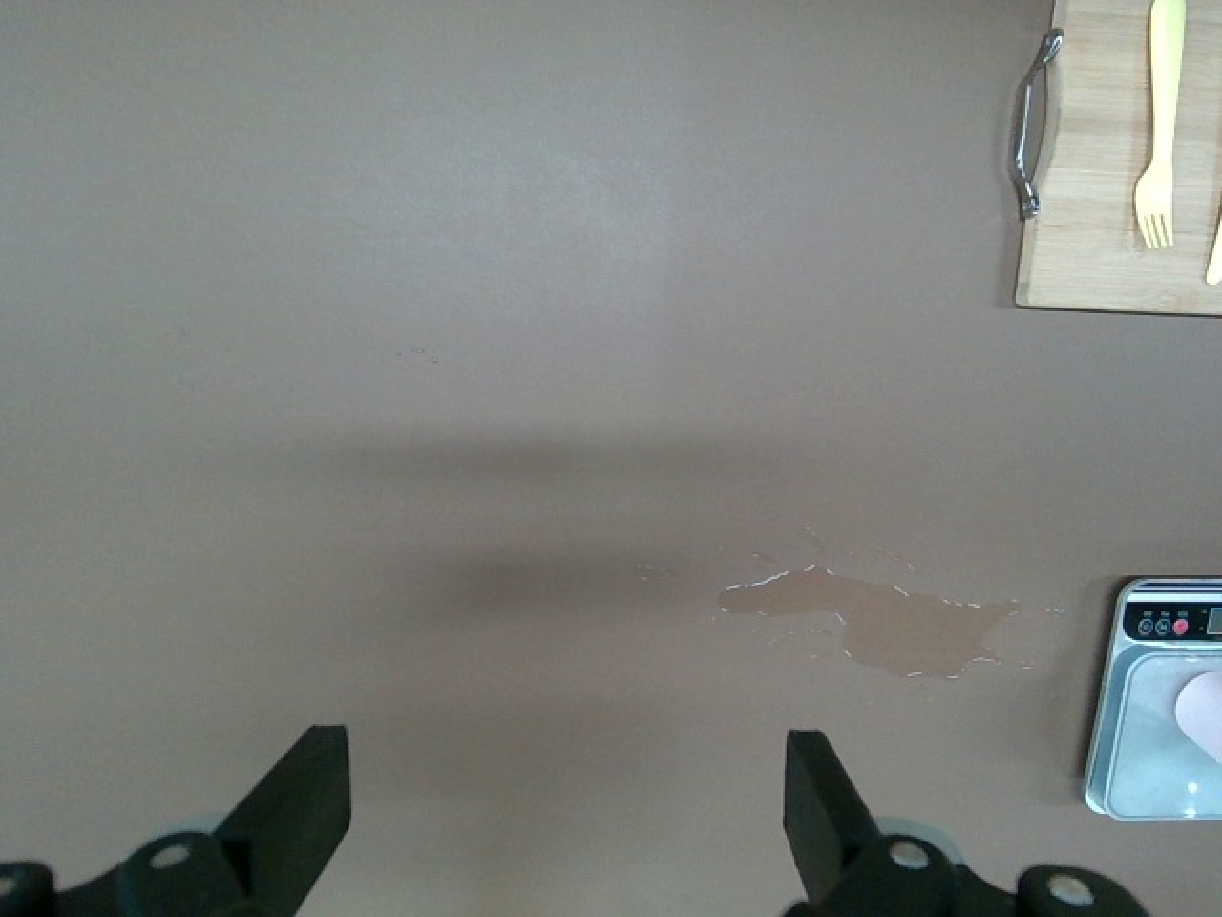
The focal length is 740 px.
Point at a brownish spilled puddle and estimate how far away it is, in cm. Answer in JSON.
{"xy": [898, 631], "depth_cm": 57.2}
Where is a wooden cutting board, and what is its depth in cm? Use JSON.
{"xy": [1083, 258], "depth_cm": 51.7}
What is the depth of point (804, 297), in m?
0.512
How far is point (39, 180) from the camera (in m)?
0.456
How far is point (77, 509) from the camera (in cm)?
49.9
